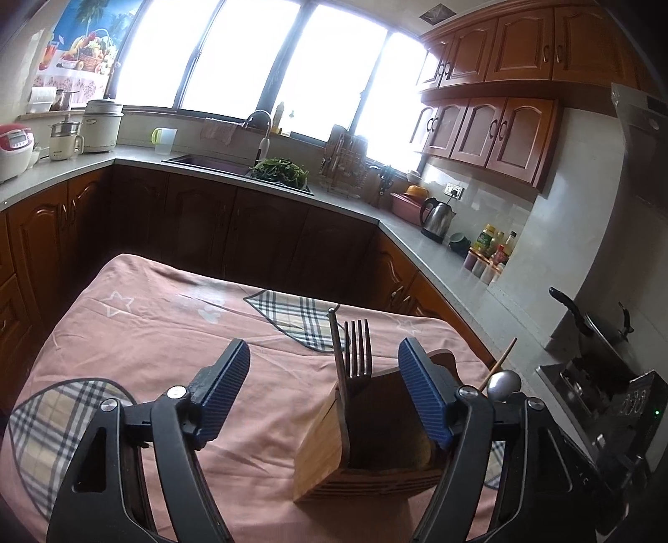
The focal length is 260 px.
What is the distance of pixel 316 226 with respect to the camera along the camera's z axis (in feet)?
4.03

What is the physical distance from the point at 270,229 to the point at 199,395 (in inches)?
46.34

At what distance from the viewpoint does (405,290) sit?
937 millimetres

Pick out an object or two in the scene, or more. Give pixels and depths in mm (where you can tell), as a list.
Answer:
- thin metal handle (335, 347)
- pan (601, 334)
- fork (358, 347): 175 mm
- pink tablecloth (167, 334): 305 mm
- wooden utensil holder (322, 443): 167 mm
- grey counter (422, 238)

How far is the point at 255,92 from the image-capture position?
1452 mm

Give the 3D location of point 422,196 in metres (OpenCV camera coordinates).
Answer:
(0.664, -0.506, 1.549)

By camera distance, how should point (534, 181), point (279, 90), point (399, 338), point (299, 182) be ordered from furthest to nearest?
point (279, 90) > point (299, 182) > point (534, 181) > point (399, 338)

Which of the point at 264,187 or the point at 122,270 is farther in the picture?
the point at 264,187

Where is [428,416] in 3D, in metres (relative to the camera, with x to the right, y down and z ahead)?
(0.039, 0.051, 0.076)

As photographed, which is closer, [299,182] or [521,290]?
[521,290]

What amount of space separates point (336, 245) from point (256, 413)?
1.08 metres

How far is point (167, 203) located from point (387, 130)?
160.0cm

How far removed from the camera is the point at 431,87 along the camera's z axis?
1178 mm

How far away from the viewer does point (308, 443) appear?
0.20 meters

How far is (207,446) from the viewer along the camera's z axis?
200 mm

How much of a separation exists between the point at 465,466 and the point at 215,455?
24.5 centimetres

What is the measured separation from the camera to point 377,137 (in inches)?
68.03

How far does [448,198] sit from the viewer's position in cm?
153.1
